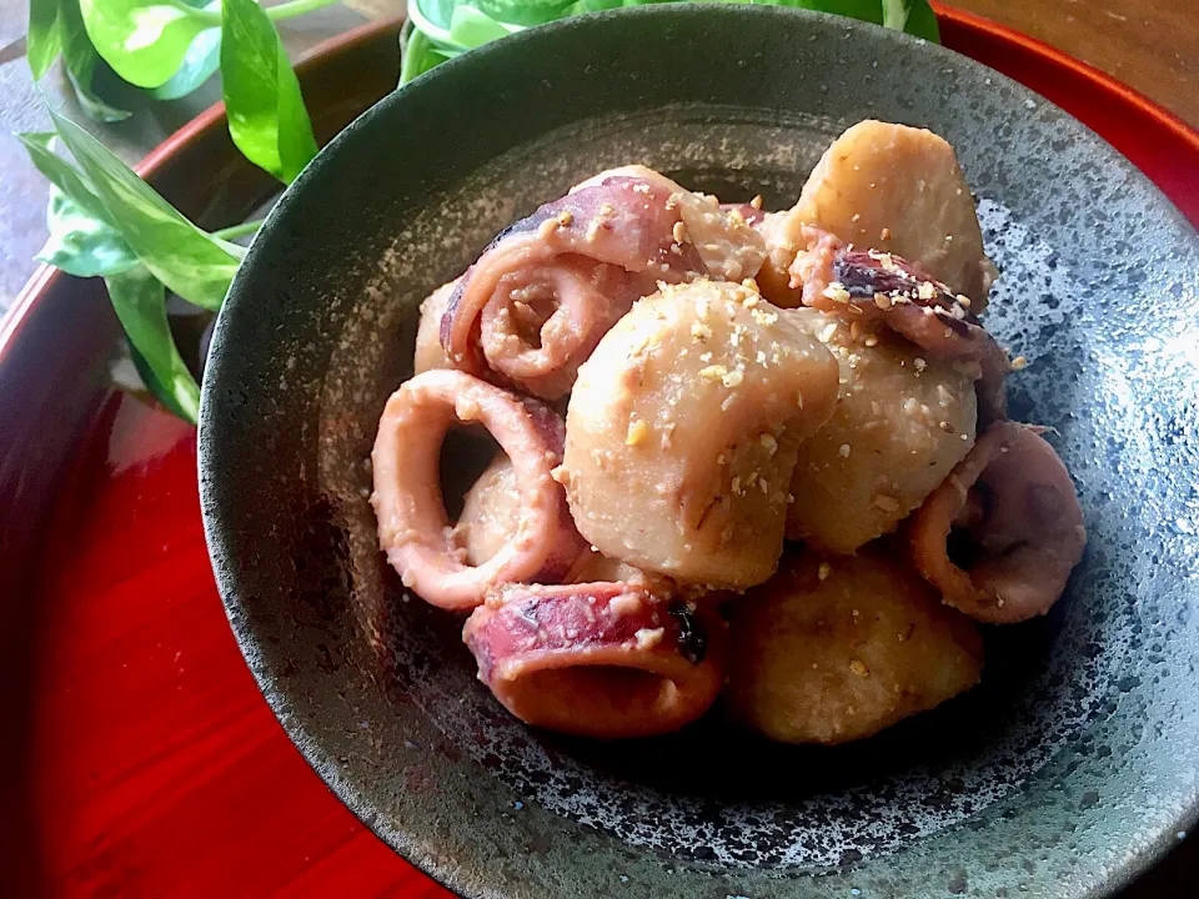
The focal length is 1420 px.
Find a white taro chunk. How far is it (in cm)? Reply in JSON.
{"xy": [693, 432], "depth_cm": 20.5}
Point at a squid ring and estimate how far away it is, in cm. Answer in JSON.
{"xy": [597, 657], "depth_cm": 21.5}
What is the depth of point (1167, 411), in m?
0.239
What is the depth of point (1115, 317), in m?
0.249
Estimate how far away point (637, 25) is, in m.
0.268
